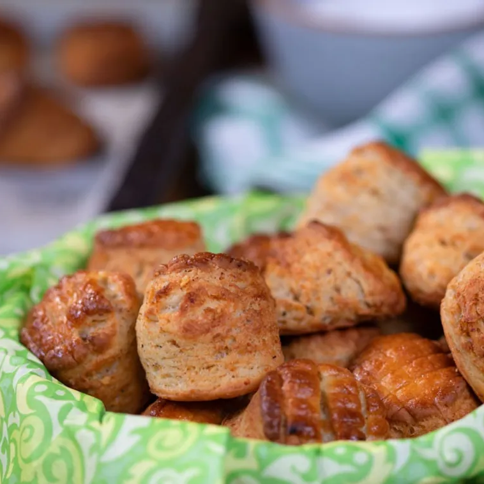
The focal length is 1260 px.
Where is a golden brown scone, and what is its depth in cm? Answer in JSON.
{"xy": [311, 407], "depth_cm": 41.0}
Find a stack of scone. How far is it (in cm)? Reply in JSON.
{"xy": [318, 315], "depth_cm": 46.9}
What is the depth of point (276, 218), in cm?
59.5
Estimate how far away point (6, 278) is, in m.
0.51
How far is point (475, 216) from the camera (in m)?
0.49
